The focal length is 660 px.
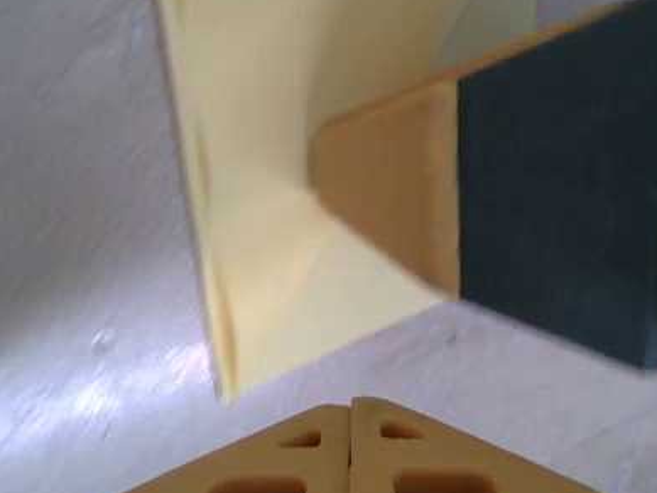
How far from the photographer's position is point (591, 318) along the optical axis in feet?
0.336

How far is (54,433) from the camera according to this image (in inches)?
4.62

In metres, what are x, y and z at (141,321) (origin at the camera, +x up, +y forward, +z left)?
(-0.013, 0.121, 0.034)

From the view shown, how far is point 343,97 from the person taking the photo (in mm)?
134

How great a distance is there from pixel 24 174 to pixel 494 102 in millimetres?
73

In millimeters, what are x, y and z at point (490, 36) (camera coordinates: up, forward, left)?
(51, 154, -39)

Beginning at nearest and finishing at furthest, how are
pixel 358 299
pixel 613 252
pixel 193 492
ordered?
pixel 193 492 → pixel 613 252 → pixel 358 299

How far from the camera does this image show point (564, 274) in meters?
0.101

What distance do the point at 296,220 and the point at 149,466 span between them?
0.055 meters

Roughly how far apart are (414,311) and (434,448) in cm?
8.6

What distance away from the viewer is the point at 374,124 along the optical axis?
112 mm

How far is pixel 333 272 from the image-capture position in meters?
0.144

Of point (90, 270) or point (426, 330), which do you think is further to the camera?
point (426, 330)

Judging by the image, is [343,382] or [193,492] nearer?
[193,492]

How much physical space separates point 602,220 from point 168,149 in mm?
72

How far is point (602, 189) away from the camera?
0.096 m

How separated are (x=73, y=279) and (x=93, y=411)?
0.083 ft

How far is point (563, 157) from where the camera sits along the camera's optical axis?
9.6 centimetres

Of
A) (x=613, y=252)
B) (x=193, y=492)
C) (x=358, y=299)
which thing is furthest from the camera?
(x=358, y=299)

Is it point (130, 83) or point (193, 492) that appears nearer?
point (193, 492)

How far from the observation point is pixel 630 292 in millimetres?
99

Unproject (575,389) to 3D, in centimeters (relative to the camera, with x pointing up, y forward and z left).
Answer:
(-4.6, 21.5, -8.0)
